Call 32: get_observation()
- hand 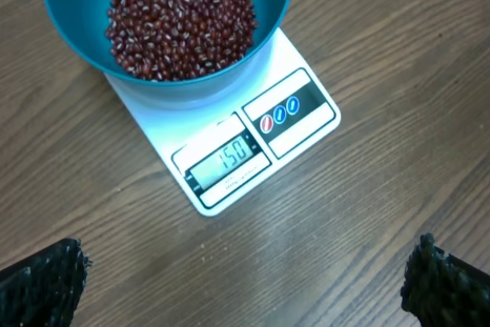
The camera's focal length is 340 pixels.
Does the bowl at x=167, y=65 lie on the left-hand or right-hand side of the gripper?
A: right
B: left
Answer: B
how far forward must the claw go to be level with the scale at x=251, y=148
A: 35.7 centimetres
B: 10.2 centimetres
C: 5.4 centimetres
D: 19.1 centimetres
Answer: D
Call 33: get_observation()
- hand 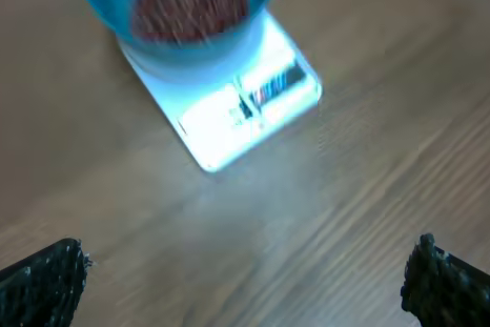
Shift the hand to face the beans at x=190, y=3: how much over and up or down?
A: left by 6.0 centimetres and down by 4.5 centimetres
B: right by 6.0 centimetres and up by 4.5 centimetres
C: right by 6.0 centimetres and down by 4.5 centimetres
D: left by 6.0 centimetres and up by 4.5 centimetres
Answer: D
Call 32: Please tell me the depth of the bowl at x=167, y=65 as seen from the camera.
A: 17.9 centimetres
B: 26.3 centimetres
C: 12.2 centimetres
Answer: B
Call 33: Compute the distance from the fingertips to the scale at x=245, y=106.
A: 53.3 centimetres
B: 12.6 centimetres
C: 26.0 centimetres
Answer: C
